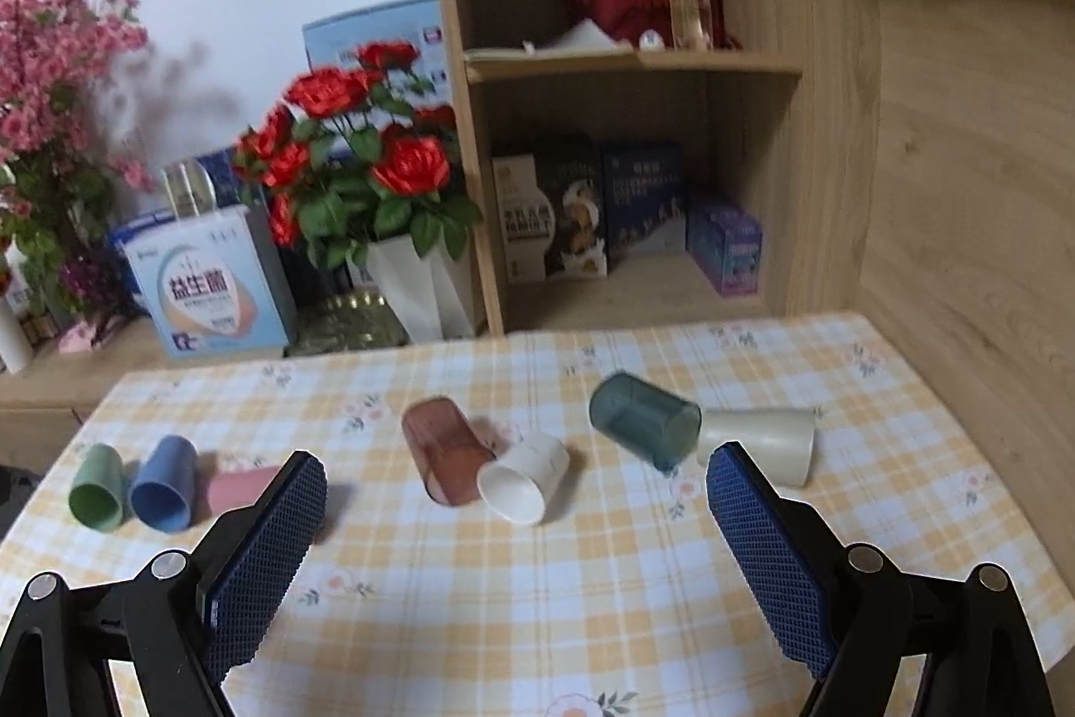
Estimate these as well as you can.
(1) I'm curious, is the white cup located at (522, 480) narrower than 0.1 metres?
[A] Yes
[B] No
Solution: A
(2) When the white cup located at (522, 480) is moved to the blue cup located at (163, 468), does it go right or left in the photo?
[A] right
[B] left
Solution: B
